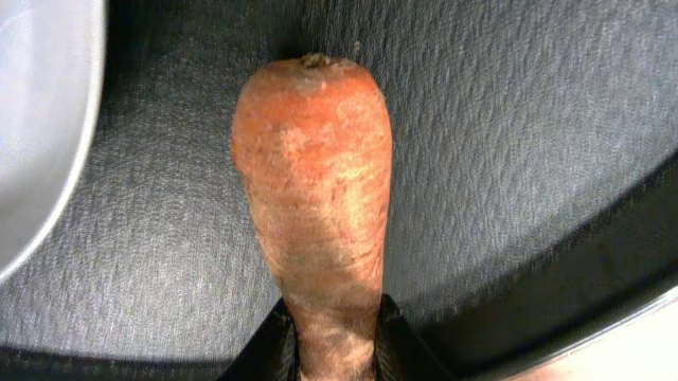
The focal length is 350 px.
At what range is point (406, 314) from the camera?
4.66 inches

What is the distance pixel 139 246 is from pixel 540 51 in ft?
0.37

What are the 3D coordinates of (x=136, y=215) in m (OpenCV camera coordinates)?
(-0.054, 0.006, 0.090)

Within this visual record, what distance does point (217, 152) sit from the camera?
0.274 feet

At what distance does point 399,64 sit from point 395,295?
73mm

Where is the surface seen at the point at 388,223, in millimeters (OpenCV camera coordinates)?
(14, 9, 98)

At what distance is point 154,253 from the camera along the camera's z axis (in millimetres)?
97

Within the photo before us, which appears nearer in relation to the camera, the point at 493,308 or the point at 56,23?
the point at 56,23

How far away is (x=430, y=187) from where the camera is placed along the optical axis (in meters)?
0.09

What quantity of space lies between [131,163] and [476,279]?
0.348ft

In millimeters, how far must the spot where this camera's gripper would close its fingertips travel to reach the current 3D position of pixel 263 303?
28

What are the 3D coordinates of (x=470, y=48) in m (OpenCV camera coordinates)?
(0.029, -0.032, 0.076)

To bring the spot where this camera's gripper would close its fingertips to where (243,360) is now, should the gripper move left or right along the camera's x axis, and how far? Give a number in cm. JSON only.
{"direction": "left", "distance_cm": 1.6}

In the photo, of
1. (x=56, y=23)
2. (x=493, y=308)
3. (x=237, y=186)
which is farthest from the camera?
(x=493, y=308)

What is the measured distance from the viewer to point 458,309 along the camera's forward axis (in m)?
0.12

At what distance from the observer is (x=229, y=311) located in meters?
0.11

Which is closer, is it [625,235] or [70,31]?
[70,31]

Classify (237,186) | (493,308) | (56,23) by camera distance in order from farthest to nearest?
(493,308) > (237,186) > (56,23)

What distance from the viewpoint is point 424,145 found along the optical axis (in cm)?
8.7

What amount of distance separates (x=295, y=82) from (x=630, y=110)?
0.286 ft

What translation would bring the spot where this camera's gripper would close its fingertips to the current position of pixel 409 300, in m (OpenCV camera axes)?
(0.024, 0.003, 0.020)

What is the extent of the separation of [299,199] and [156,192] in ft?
0.16

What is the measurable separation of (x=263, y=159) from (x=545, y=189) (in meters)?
0.08

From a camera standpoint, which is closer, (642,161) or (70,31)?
(70,31)

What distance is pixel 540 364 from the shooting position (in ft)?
0.35

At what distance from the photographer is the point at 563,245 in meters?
0.11

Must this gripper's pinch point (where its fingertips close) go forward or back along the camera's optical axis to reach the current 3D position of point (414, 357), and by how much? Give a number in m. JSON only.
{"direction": "back", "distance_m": 0.034}
